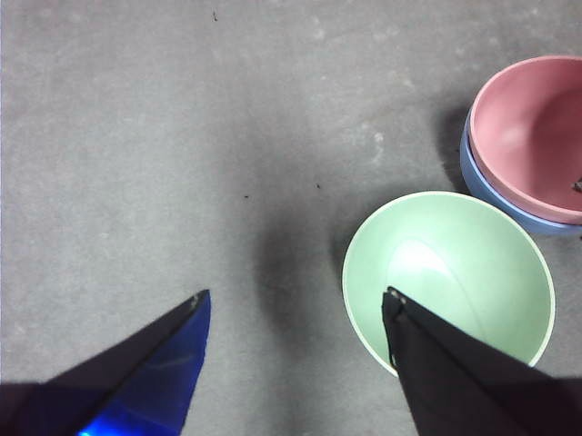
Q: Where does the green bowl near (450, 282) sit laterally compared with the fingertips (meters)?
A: Right by 0.134 m.
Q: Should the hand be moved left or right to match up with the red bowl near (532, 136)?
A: Right.
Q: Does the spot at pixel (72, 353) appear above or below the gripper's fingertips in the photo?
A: Below.
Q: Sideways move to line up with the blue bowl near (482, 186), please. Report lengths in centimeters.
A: Right by 15.3 cm.
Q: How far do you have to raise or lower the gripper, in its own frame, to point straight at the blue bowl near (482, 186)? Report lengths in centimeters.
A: Down by 2.4 cm.
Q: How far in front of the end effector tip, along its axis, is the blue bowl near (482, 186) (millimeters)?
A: ~216 mm.
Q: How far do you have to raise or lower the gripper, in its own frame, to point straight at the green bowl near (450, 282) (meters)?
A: Down by 0.108 m.
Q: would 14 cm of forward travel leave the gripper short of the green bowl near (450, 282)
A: Yep.
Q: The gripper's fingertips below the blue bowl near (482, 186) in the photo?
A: Yep.
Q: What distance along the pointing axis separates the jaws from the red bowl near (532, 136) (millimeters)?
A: ~295 mm.
